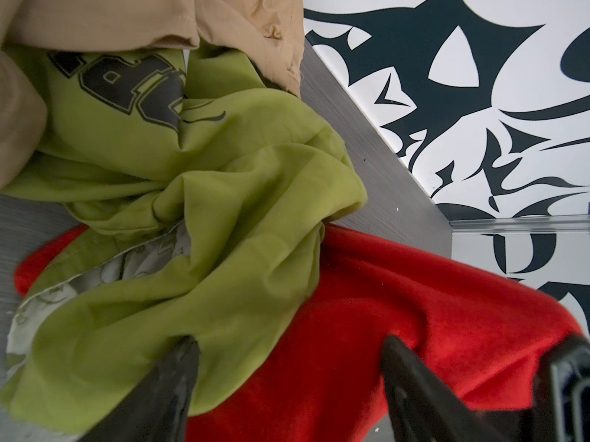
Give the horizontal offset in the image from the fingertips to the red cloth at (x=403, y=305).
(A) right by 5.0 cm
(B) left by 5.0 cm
A
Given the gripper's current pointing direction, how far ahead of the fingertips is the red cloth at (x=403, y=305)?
1.4 cm
